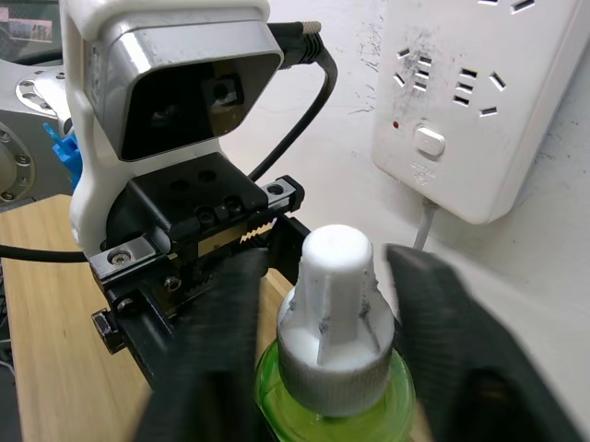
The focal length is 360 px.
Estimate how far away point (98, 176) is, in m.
0.124
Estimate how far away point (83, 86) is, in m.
0.105
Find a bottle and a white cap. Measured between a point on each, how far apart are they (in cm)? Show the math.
Bottle: pixel (335, 381), depth ≈ 7.8 cm
White cap: pixel (335, 321), depth ≈ 7.5 cm
Gap in the image plane ≈ 1.4 cm
Depth gap = 7.8 − 7.5 = 0.3 cm
Total distance = √(gap in the image plane² + depth gap²) = √(1.4² + 0.3²) = 1.4 cm
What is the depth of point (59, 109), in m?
0.180
